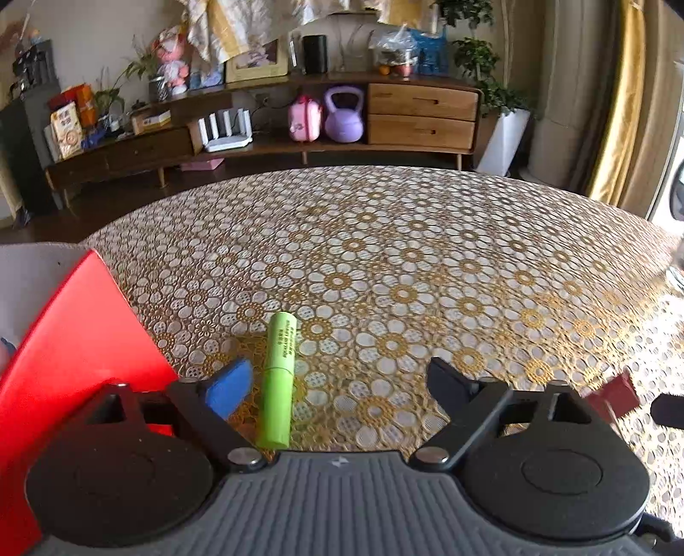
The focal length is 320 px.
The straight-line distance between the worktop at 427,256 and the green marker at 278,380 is 0.161m.
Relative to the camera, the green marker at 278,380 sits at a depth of 0.161m.
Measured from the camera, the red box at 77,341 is 0.082m away.
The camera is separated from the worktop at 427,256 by 0.259m.
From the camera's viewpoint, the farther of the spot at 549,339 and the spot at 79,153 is the spot at 79,153.
